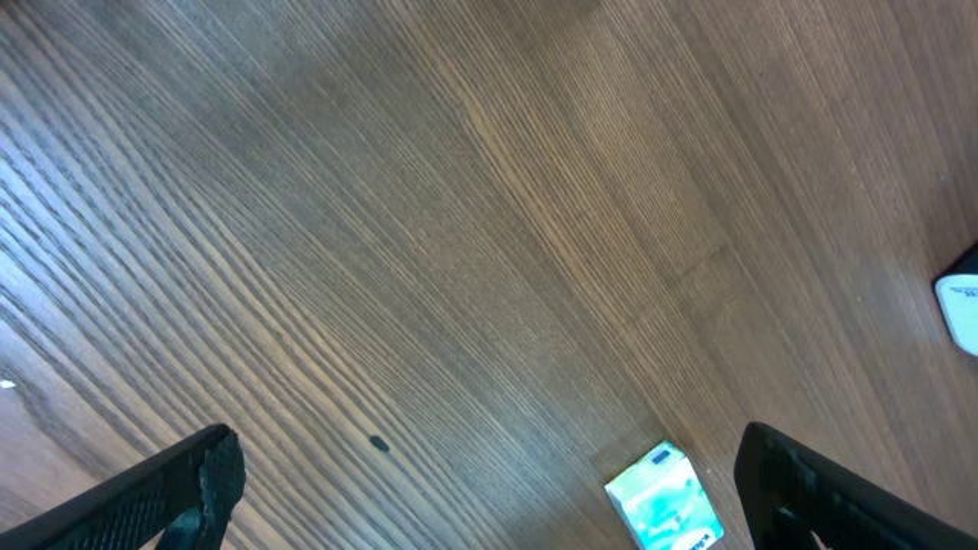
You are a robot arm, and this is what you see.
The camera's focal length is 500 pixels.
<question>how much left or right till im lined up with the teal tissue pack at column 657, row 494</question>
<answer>The TCP must translate sideways to align with the teal tissue pack at column 657, row 494, by 10.3 cm to the right.</answer>
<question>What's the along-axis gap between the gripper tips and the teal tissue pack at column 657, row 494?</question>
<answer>Counting only the direction the gripper points, the teal tissue pack at column 657, row 494 is ahead of the jaw tips by 14.2 cm.</answer>
